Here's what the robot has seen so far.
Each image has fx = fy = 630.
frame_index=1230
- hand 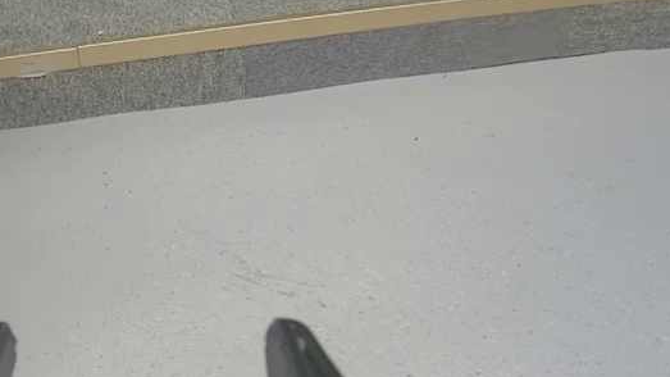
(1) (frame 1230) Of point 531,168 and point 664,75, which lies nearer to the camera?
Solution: point 531,168
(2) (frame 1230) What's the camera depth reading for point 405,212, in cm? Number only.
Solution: 82.1
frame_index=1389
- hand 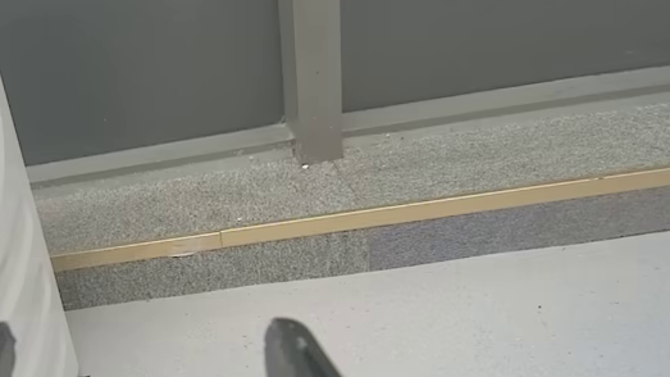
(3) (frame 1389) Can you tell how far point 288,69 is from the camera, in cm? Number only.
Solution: 123.6
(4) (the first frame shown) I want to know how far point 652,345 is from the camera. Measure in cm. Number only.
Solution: 69.9
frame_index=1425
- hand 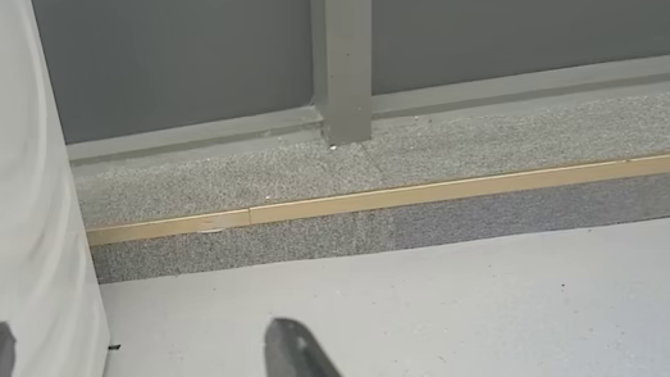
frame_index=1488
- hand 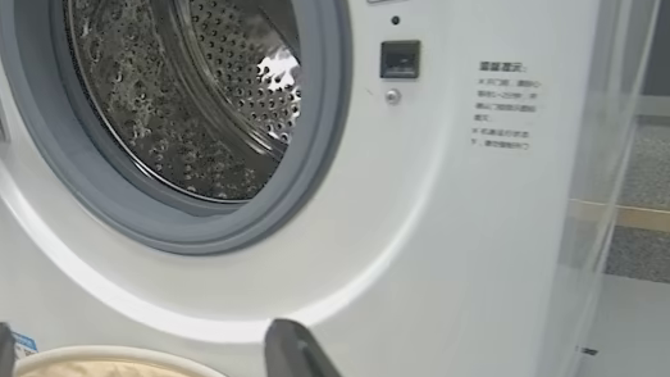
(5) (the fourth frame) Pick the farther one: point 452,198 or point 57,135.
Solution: point 57,135
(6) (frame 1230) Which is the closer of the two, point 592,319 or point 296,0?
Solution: point 592,319
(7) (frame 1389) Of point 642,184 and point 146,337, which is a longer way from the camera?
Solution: point 642,184
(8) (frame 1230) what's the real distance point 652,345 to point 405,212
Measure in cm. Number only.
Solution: 27.5
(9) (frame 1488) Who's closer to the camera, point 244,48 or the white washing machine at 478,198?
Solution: white washing machine at 478,198
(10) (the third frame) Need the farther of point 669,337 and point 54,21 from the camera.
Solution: point 54,21
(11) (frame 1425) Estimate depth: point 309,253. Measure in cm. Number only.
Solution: 115.3
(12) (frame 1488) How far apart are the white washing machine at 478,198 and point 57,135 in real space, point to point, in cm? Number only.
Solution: 39.0
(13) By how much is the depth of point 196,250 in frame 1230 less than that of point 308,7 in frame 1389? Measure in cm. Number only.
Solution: 43.8
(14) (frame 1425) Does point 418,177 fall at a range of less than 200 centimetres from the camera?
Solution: yes
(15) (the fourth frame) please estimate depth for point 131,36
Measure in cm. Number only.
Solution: 65.8
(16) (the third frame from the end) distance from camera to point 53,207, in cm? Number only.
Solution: 115.4
